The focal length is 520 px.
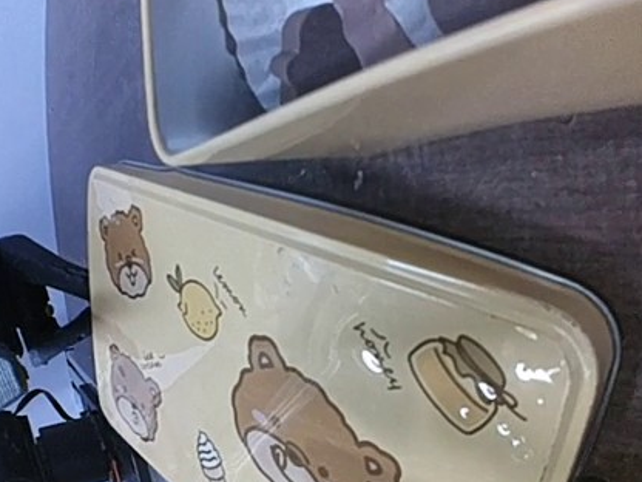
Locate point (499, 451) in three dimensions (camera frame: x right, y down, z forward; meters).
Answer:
(0.032, 0.038, 0.086)

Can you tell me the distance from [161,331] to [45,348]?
108mm

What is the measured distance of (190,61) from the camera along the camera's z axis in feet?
0.357

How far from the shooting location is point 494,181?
9.9 centimetres

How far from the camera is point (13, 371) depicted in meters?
0.150

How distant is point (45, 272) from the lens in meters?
0.219

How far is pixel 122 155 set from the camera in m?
0.289

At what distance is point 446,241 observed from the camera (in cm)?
10.7

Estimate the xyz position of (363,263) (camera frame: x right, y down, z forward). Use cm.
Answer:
(0.8, 0.4, 10.1)

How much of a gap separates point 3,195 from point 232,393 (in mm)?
554

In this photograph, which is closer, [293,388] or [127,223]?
[293,388]

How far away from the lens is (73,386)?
0.611m

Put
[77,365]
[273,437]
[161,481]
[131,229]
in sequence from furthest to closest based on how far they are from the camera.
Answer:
[77,365] → [161,481] → [131,229] → [273,437]

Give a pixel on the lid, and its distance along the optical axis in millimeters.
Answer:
(338, 371), 111 millimeters

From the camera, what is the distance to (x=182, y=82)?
4.21 inches

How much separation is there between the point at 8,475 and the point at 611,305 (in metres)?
0.419

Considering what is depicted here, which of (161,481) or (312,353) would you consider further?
(161,481)
